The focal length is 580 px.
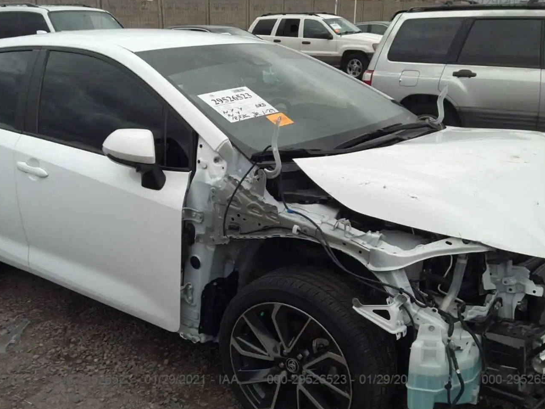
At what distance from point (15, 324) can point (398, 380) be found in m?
2.37

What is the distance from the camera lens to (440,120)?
3.54m

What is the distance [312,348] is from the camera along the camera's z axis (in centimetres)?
240

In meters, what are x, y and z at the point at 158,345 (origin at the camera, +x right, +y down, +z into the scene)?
(-0.65, 0.80, 3.28)

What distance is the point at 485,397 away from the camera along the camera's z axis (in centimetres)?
222

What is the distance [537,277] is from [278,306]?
102 centimetres

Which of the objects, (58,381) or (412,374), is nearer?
(412,374)

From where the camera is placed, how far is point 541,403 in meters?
2.16

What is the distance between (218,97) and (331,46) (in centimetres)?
1319

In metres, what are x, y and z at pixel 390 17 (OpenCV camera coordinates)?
(7.82, -12.39, 39.33)

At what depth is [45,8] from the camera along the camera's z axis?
10543mm

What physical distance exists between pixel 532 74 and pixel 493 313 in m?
5.04

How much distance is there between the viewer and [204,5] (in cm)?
3154

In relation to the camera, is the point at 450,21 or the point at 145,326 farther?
the point at 450,21

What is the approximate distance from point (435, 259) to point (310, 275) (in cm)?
51

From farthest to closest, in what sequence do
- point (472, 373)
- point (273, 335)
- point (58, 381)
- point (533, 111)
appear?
point (533, 111)
point (58, 381)
point (273, 335)
point (472, 373)

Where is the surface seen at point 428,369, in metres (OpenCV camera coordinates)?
(0.56, 0.59, 2.07)

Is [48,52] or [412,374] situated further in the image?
[48,52]

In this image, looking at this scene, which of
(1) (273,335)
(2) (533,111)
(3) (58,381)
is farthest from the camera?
(2) (533,111)

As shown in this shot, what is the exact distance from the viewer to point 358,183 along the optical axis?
91.7 inches

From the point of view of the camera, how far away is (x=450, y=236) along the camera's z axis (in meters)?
2.10

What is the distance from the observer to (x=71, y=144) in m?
3.01

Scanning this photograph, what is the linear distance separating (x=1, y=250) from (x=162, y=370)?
129 centimetres
